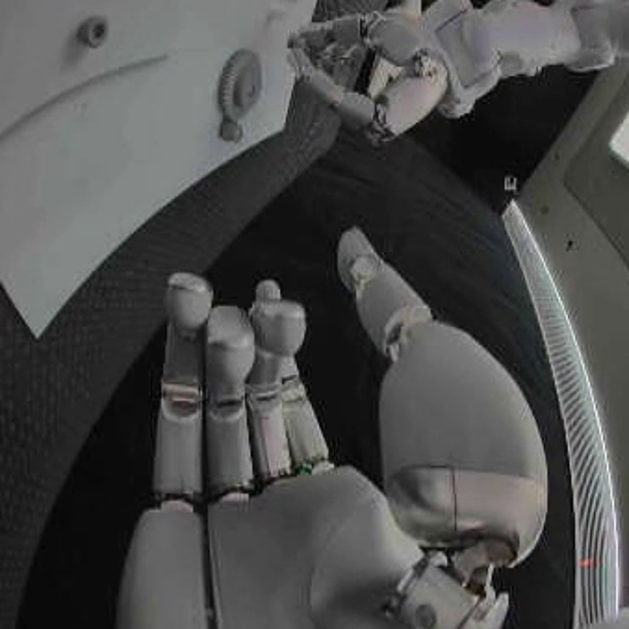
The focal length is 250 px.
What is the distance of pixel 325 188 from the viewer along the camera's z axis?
4.582 feet

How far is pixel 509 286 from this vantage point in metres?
1.64

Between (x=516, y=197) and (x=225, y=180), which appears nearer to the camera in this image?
(x=225, y=180)

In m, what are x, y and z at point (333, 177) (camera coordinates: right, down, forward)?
(0.109, -0.694, 1.484)

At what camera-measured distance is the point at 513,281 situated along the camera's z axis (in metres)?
1.73

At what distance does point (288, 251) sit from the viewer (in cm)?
103.0

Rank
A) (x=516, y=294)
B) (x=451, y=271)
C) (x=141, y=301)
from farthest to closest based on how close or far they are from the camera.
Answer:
1. (x=516, y=294)
2. (x=451, y=271)
3. (x=141, y=301)

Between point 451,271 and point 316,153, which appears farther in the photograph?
point 451,271

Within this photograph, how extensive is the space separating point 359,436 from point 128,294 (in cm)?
65.6

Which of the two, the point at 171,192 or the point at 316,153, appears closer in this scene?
the point at 171,192

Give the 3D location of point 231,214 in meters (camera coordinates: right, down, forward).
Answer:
(-0.131, -0.125, 0.369)

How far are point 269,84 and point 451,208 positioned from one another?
220.9 cm

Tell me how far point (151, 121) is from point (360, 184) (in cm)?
159.3

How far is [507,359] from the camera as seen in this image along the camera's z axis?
1122 millimetres

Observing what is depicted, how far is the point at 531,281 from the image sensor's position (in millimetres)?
1827

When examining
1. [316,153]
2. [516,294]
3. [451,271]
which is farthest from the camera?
[516,294]

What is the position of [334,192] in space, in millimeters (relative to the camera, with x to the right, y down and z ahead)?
(115, -581, 1407)

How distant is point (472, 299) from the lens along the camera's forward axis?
130.3 centimetres

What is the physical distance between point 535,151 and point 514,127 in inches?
13.18

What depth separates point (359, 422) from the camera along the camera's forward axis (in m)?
0.72

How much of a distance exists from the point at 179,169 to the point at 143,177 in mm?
44

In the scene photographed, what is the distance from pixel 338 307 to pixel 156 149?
81.5 cm

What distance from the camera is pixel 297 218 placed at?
45.93 inches
